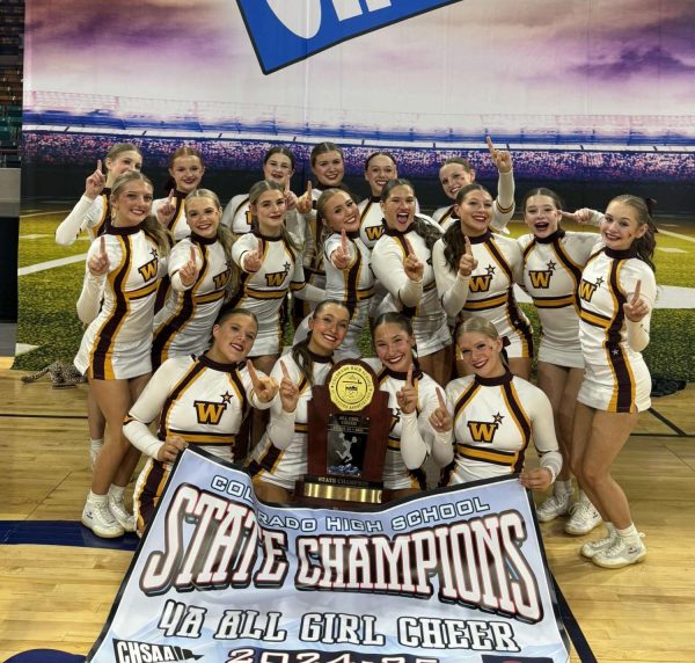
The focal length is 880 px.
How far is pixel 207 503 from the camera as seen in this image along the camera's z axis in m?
3.26

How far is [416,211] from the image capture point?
4.51 metres

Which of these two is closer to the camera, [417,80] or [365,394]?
[365,394]

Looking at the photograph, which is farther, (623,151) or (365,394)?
(623,151)

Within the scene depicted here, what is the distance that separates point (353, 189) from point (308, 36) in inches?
49.7

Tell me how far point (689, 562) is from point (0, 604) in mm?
2843

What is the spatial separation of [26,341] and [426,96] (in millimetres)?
3815

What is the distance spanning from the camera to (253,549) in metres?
3.17

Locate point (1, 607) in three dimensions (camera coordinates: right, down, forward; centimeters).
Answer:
(-127, 102, 324)

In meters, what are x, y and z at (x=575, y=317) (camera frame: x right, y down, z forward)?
(1.09, -0.07, 4.20)

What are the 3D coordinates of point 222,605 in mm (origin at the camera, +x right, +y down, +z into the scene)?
(-421, 927, 2977)

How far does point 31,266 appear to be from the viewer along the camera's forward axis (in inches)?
283

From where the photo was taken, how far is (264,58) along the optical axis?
6828mm

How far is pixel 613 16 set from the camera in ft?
22.6

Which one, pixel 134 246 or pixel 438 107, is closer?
pixel 134 246

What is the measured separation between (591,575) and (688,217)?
433 centimetres

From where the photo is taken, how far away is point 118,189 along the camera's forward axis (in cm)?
382

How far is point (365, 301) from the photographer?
452 cm

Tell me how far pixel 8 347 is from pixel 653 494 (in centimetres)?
579

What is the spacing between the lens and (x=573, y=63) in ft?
22.6

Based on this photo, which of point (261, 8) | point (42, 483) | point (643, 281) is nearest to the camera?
point (643, 281)

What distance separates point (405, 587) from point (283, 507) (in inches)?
23.5

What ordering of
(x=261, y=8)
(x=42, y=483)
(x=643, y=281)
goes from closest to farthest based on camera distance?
(x=643, y=281), (x=42, y=483), (x=261, y=8)
